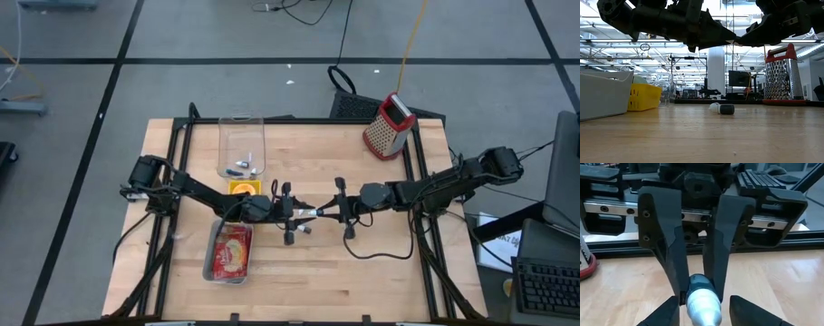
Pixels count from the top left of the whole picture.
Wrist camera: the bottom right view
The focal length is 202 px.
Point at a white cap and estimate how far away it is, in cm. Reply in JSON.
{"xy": [704, 311], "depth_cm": 9.1}
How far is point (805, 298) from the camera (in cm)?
32.7
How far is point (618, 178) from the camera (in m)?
0.150
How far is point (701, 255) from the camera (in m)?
0.493
